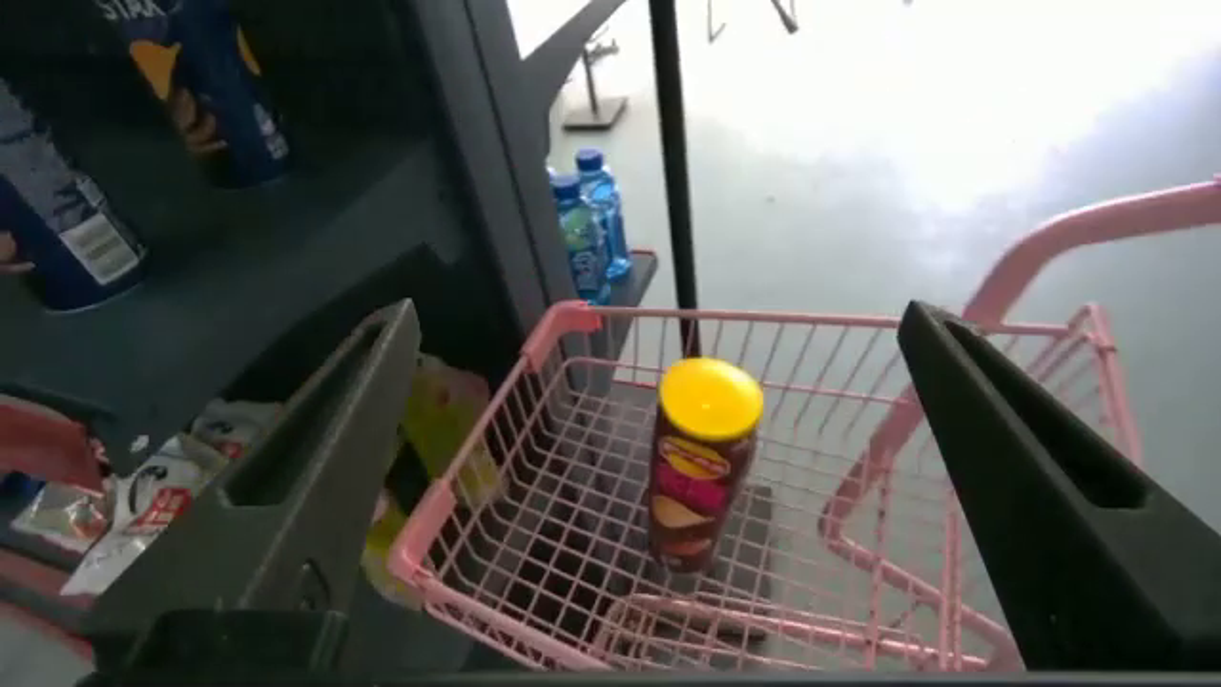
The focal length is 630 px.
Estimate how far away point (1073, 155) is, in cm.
186.1
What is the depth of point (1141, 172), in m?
1.77
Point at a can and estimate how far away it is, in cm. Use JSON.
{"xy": [184, 37], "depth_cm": 42.5}
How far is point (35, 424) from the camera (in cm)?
32.6
